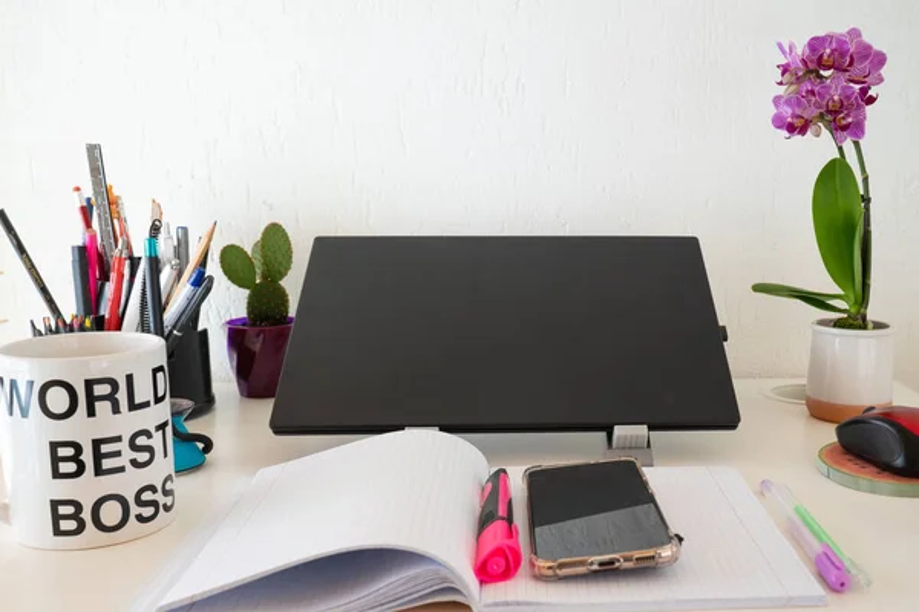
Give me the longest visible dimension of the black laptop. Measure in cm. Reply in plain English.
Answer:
31.9 centimetres end to end.
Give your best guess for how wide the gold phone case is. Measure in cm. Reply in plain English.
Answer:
The gold phone case: about 8.2 centimetres.
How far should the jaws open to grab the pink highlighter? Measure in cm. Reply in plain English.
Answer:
Best guess: 2.2 centimetres.
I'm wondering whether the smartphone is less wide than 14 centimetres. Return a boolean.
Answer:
True
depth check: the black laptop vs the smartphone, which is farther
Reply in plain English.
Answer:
the black laptop
